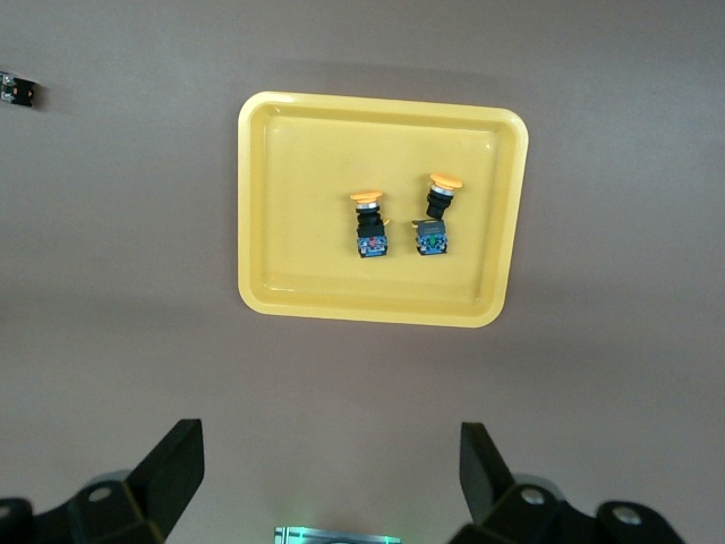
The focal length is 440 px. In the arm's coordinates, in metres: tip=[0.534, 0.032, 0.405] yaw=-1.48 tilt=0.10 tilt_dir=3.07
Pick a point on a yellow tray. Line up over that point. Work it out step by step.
Yellow tray: at (313, 150)
Spot straight below the gripper: (358, 255)
Error right in the picture ≈ -0.053 m
Error up in the picture ≈ 0.124 m
Picture right, in the arm's axes = (cos(yaw), sin(yaw)) = (cos(-1.48), sin(-1.48)) = (0.091, -0.996)
Picture up, in the arm's axes = (-sin(yaw), cos(yaw)) = (0.996, 0.091)
Move = error right × picture right + error up × picture up = -0.053 × (0.091, -0.996) + 0.124 × (0.996, 0.091) = (0.119, 0.064) m
New position = tip + move = (0.534, 0.032) + (0.119, 0.064) = (0.653, 0.096) m
Distance to move = √(0.119² + 0.064²) = 0.135 m
Already lined up (within 0.02 m)? 0.135 ≥ 0.02, so no
